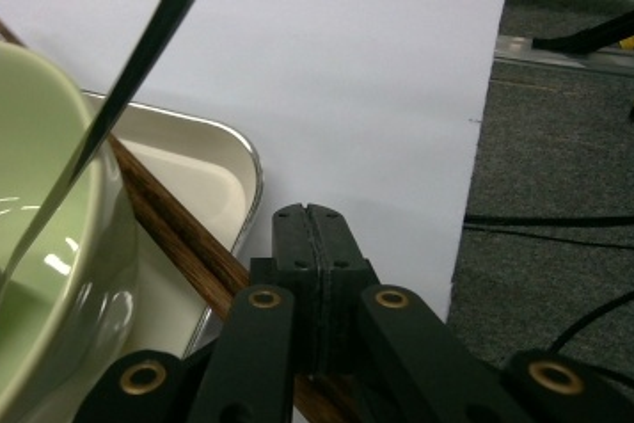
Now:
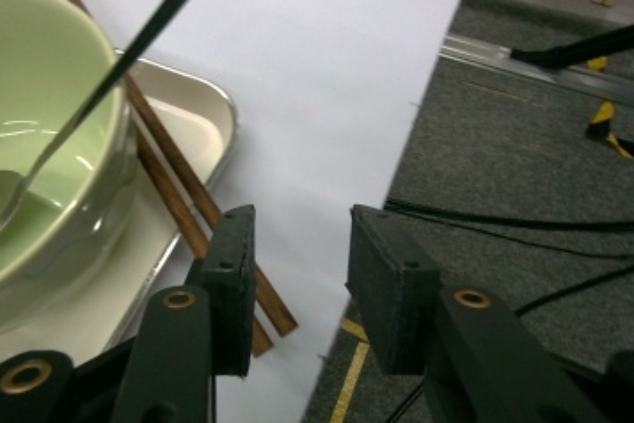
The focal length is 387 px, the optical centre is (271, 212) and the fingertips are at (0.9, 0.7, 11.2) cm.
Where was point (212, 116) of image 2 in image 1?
[228, 162]
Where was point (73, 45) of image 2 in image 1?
[43, 102]
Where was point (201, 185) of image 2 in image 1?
[225, 250]
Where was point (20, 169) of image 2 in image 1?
out of view
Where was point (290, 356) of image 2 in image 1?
out of view
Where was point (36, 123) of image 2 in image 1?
[16, 199]
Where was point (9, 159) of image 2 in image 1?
out of view
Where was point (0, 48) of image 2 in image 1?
out of view
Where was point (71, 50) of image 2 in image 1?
[43, 108]
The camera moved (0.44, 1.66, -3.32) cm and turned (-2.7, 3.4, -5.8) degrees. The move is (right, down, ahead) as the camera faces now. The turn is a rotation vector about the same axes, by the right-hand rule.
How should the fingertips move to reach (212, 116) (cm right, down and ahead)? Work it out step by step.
In image 1: (228, 162)
Lens distortion: small
With the camera's turn undone = (228, 162) rotated by (2.7, -3.4, 5.8) degrees = (211, 138)
Parallax in y = 138 − 116 = 22 px
Pixels from centre = 138 − 212 = -74 px
Depth = (focal length × move down − pixels from centre × move ahead) / parallax = (387 × 1.66 − (-74) × (-3.32)) / 22 = (642.42 − 245.68) / 22 = 396.74 / 22 = 18.0 cm
Right of the camera = (x − centre x) × depth / focal length = (212 − 271) × 18.0 / 387 = -2.7 cm
Down from the camera = (y − centre y) × depth / focal length = (116 − 212) × 18.0 / 387 = -4.5 cm
From the fingertips = (right, down, depth) − fingertips = (-2.7, -4.5, 18.0) − (0.9, 0.7, 11.2) = (-3.6, -5.2, 6.8) cm
Between the fingers? no
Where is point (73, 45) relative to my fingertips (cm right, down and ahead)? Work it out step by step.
In image 1: (43, 102)
Lens distortion: small
With the camera's turn undone = (43, 102) rotated by (2.7, -3.4, 5.8) degrees = (21, 52)
Parallax in x = 21 − 73 = -52 px
Pixels from centre = 21 − 271 = -250 px
Depth = (focal length × move right − pixels from centre × move ahead) / parallax = (387 × 0.44 − (-250) × (-3.32)) / (-52) = (170.28 − 830) / (-52) = -659.72 / (-52) = 12.7 cm
Right of the camera = (x − centre x) × depth / focal length = (73 − 271) × 12.7 / 387 = -6.5 cm
Down from the camera = (y − centre y) × depth / focal length = (45 − 212) × 12.7 / 387 = -5.5 cm
From the fingertips = (right, down, depth) − fingertips = (-6.5, -5.5, 12.7) − (0.9, 0.7, 11.2) = (-7.4, -6.2, 1.5) cm
Between the fingers? no
